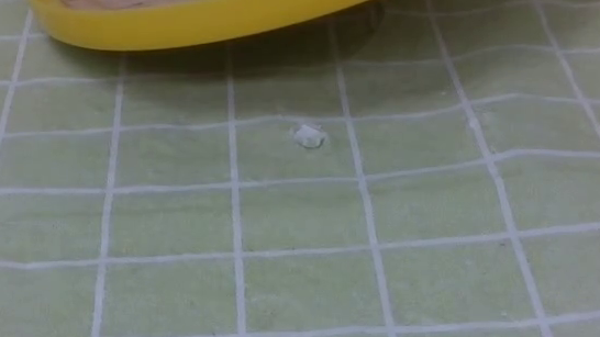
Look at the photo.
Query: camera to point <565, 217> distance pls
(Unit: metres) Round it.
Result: 0.36 metres or so.
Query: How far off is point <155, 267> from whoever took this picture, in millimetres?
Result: 336 millimetres from the camera.
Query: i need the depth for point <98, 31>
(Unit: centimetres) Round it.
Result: I'd say 39 centimetres.
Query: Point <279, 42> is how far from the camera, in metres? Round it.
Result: Approximately 0.45 metres.
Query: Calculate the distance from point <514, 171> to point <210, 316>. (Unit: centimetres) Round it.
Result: Straight line: 13 centimetres.
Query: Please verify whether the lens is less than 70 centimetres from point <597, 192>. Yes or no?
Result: Yes.
